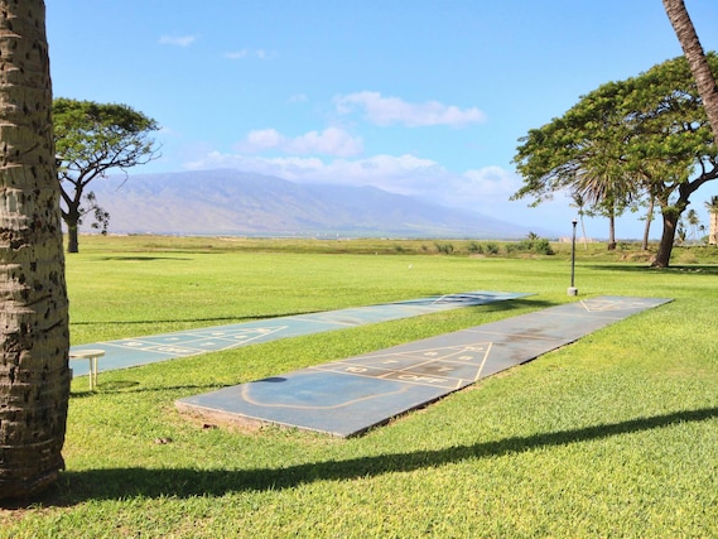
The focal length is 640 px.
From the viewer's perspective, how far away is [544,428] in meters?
6.21

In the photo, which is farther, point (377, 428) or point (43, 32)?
point (377, 428)

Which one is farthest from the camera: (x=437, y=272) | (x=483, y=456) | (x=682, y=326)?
(x=437, y=272)

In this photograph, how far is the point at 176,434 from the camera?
6.01 m

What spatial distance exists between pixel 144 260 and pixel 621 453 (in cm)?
3951

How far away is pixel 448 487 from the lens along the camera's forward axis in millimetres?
4705

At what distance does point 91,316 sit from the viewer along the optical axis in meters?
14.8

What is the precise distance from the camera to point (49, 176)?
4.14 m

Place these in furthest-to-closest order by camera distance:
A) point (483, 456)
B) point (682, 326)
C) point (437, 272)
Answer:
point (437, 272), point (682, 326), point (483, 456)

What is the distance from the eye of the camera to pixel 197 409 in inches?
265

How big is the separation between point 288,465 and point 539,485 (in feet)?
6.40

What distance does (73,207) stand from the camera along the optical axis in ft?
160

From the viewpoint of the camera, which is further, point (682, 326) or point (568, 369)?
point (682, 326)

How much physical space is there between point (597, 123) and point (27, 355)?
35.0 meters

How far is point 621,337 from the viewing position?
12085 millimetres

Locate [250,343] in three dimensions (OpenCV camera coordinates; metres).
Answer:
(-1.91, 1.31, 11.27)

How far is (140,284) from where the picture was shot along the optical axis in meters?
23.6

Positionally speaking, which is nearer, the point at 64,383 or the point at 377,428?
the point at 64,383

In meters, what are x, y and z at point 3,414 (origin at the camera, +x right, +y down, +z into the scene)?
(-2.24, 0.91, 4.02)

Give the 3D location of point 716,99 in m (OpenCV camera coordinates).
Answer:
(6.99, -3.33, 12.54)

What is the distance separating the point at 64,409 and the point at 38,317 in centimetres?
68

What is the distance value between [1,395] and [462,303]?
49.7ft

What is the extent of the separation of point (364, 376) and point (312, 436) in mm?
2505
